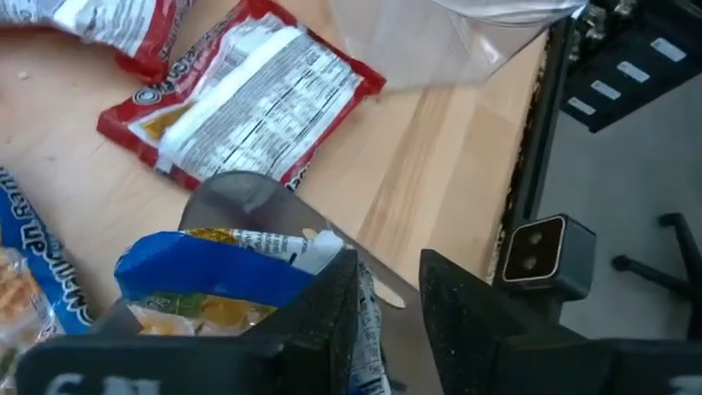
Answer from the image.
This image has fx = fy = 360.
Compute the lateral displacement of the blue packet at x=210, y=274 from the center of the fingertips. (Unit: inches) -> 2 inches left
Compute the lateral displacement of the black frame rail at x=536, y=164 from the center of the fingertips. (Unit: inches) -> 6 inches right
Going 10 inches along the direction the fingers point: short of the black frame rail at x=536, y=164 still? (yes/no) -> no
